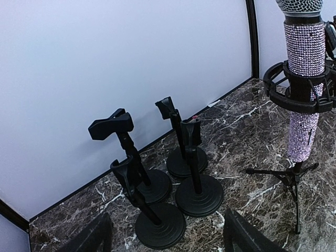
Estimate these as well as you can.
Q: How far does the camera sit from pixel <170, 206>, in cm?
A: Looks like 37.5 cm.
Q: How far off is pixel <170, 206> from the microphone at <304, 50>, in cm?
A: 37.3 cm
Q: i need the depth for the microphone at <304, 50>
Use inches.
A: 4.5 in or so.
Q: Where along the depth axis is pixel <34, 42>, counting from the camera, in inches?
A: The depth is 12.2 in.
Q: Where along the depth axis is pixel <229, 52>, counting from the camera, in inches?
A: The depth is 26.4 in.
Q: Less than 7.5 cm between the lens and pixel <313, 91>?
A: No.
